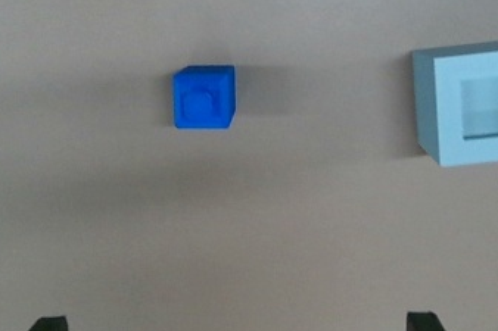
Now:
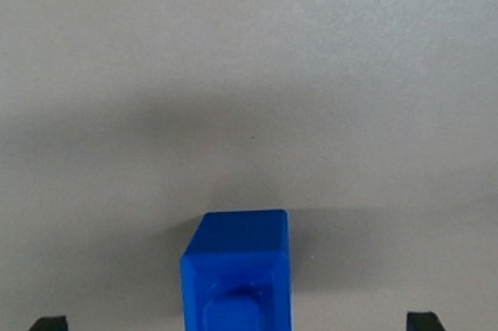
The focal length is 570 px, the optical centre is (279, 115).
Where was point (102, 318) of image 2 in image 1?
[124, 125]
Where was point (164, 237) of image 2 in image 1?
[162, 78]
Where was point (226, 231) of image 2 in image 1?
[197, 69]
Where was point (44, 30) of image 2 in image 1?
out of view
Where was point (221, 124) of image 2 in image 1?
[198, 12]
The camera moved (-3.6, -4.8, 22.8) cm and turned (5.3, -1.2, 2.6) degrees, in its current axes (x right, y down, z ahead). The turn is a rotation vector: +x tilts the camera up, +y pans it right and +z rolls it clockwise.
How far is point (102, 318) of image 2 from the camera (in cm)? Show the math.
Match in image 1: (124, 125)
Lens distortion: small
Corrected for the turn = (124, 125) rotated by (-5.3, 1.2, -2.6) degrees = (138, 185)
Parallax in y = 185 − 318 = -133 px
Pixels from centre = 185 − 115 = 70 px
Depth = (focal length × move down − pixels from centre × move ahead) ÷ parallax = (570 × (-4.8) − 70 × 22.8) ÷ (-133) = (-2736 − 1596) ÷ (-133) = -4332 ÷ (-133) = 32.6 cm
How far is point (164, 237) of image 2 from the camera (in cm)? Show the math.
Match in image 1: (162, 78)
Lens distortion: small
Corrected for the turn = (162, 78) rotated by (-5.3, 1.2, -2.6) degrees = (174, 136)
Parallax in y = 136 − 237 = -101 px
Pixels from centre = 136 − 115 = 21 px
Depth = (focal length × move down − pixels from centre × move ahead) ÷ parallax = (570 × (-4.8) − 21 × 22.8) ÷ (-101) = (-2736 − 478.8) ÷ (-101) = -3214.8 ÷ (-101) = 31.8 cm
